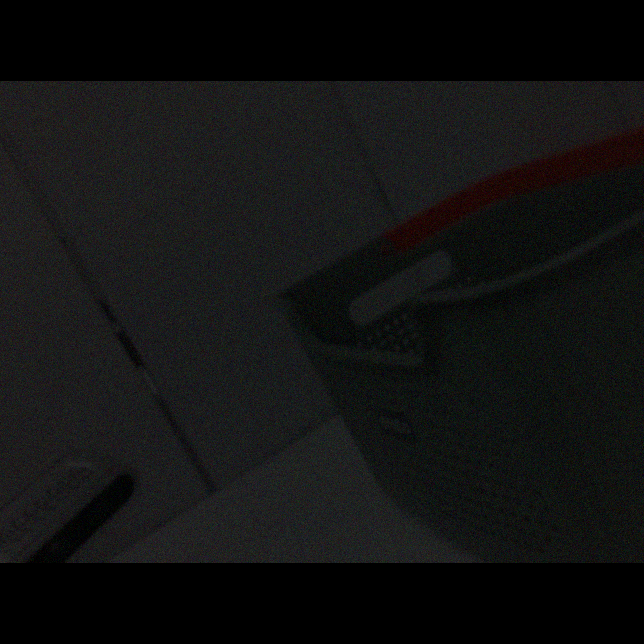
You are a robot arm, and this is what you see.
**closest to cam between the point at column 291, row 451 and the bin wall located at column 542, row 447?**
bin wall located at column 542, row 447

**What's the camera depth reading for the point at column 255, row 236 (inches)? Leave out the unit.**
35

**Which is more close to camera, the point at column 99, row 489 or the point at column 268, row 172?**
point at column 99, row 489

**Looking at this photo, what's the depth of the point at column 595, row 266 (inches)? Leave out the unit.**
12

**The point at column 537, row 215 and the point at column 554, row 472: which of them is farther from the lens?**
point at column 537, row 215

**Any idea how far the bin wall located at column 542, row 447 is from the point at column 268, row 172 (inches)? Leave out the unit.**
24

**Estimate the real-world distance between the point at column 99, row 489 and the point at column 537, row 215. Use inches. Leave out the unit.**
17

